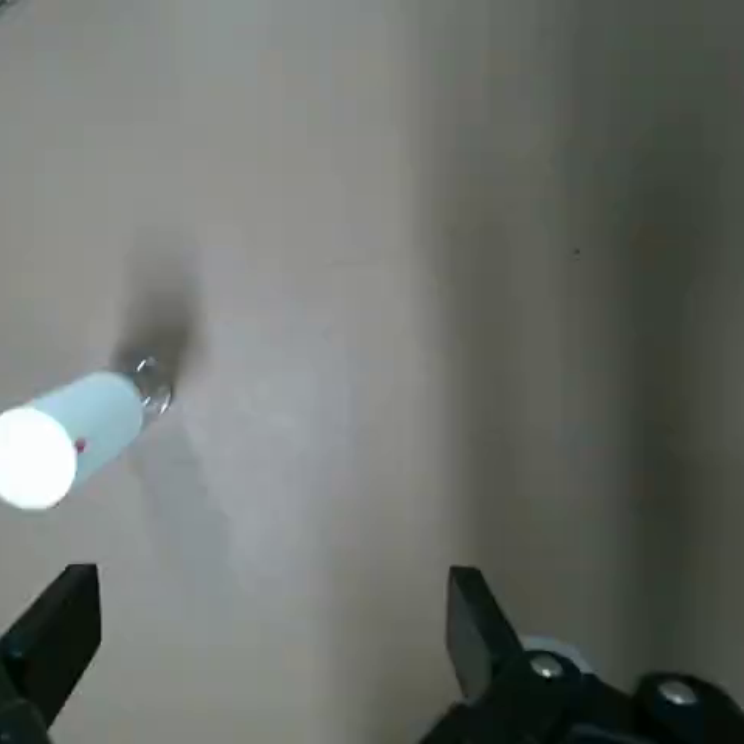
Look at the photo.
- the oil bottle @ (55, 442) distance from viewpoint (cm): 35.3
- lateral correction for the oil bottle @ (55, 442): left
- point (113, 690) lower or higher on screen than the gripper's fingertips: lower
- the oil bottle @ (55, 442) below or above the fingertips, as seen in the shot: above
